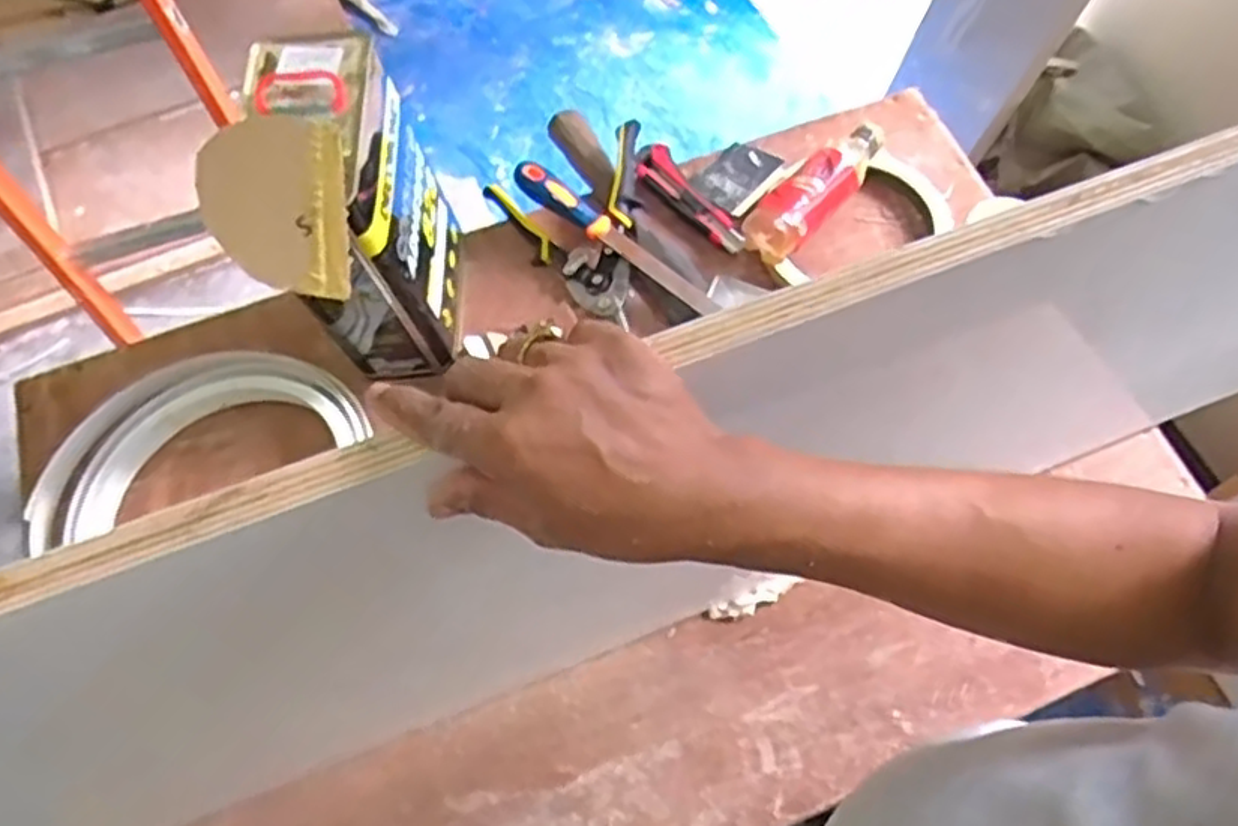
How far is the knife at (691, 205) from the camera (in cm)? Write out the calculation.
Edge pixels: (641, 148), (735, 253)
Physical span parallel to the image plane ≈ 14.2 cm
Span in the image = √((735 − 641)² + (253 − 148)²) = 141 px
Focal length ≈ 870 px
Distance from the camera = focal length × physical span / span in the image = 870 × 14.2 / 141 = 87.6 cm
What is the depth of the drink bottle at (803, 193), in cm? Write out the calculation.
Edge pixels: (751, 249), (878, 128)
Physical span parallel to the image plane ≈ 17.3 cm
Span in the image = √((878 − 751)² + (249 − 128)²) = 175 px
Distance from the camera = focal length × physical span / span in the image = 870 × 17.3 / 175 = 86.0 cm
